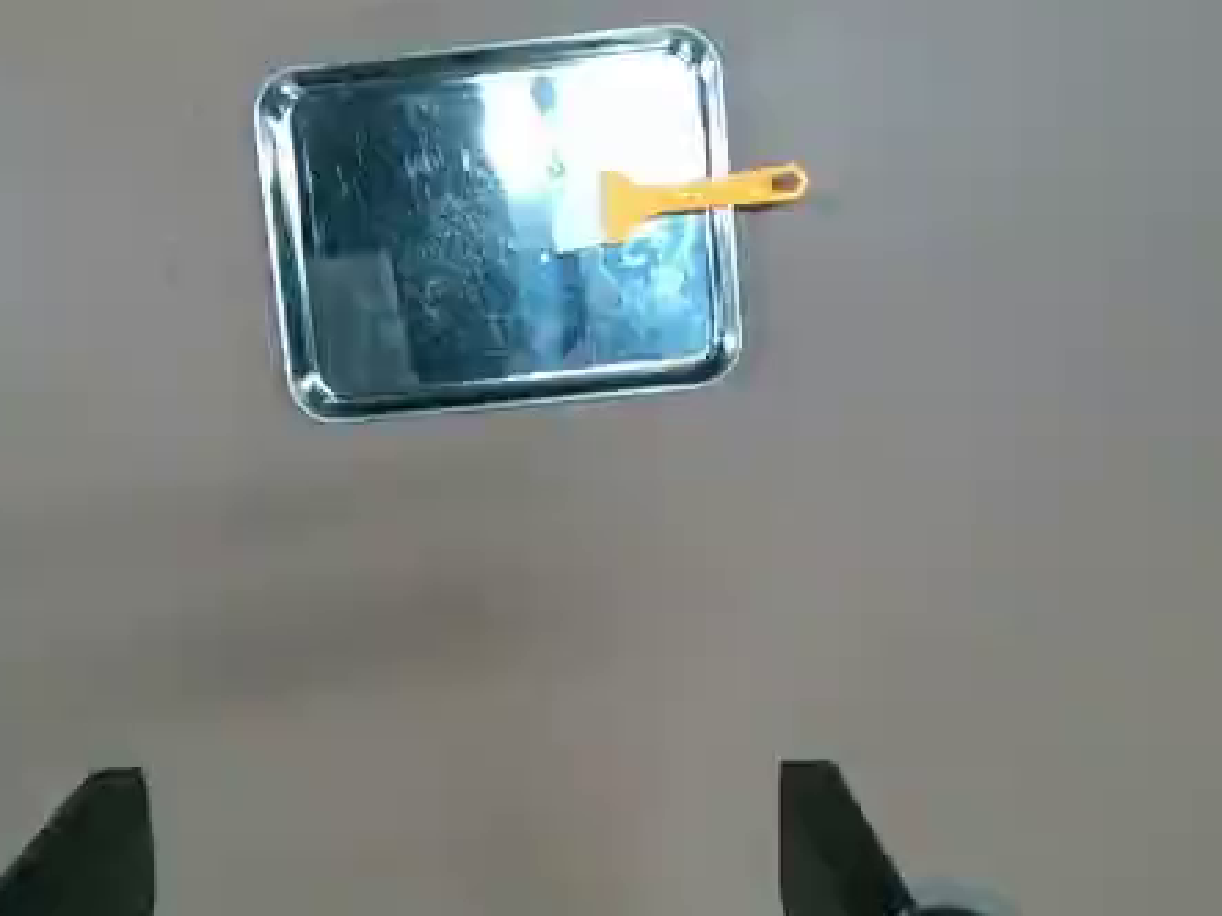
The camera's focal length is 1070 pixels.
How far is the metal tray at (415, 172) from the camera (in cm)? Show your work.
Physical size ~ 20.6 cm
Opposite edges: (481, 48), (521, 402)
Size in pixels = sqrt((521 - 481)**2 + (402 - 48)**2) = 356 px
Distance = focal length * physical size / size in pixels = 1070 * 20.6 / 356 = 61.9 cm
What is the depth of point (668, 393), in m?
0.637
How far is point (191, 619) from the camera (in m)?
0.664
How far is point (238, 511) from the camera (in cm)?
65.4
